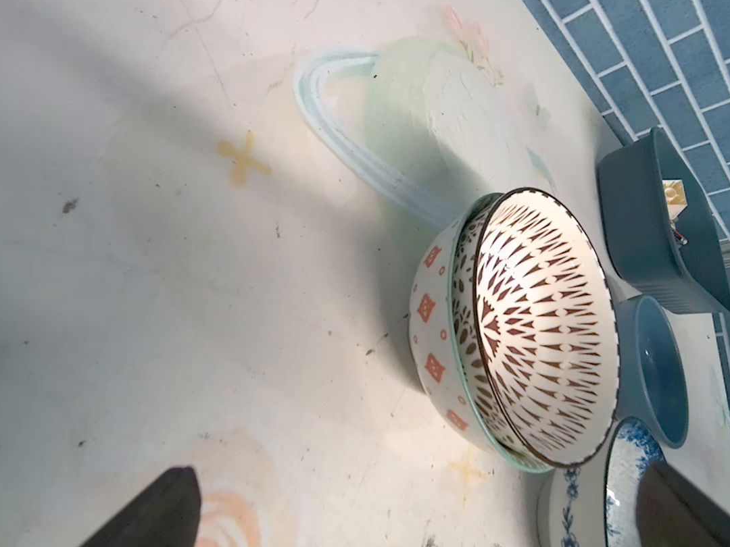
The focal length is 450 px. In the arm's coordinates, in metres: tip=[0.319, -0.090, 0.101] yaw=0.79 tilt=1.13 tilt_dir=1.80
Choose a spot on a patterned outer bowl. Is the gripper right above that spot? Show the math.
Patterned outer bowl: pixel (432, 339)
Where the gripper would land: (209, 454)
Offset right in the image ≈ 0.062 m
Offset up in the image ≈ 0.037 m
Image right, in the arm's axes = (cos(yaw), sin(yaw)) = (cos(0.79), sin(0.79)) = (0.704, 0.710)
Image up, in the arm's axes = (-sin(yaw), cos(yaw)) = (-0.710, 0.704)
Move = offset right × image right + offset up × image up = 0.062 × (0.704, 0.710) + 0.037 × (-0.710, 0.704) = (0.017, 0.070) m
Goal = tip + move = (0.319, -0.090) + (0.017, 0.070) = (0.336, -0.020) m
Length of the move = √(0.017² + 0.070²) = 0.072 m
Lined up (within 0.02 m)? 0.072 ≥ 0.02, so no
